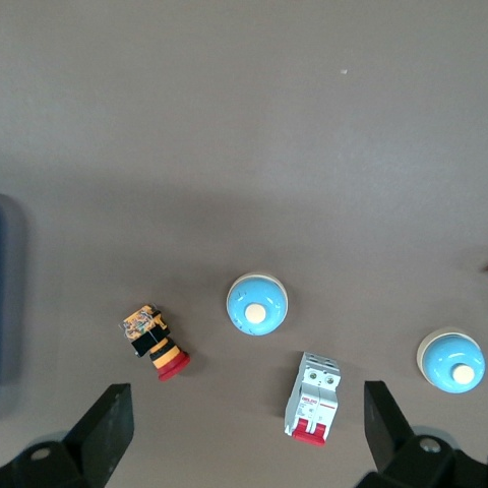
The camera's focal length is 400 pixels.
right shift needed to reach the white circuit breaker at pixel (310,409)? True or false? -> True.
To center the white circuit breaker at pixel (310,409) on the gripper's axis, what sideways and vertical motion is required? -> The gripper should go 4.7 centimeters to the right and 11.7 centimeters down.
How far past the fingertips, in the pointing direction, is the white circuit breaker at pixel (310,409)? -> About 19.1 centimeters along the axis.
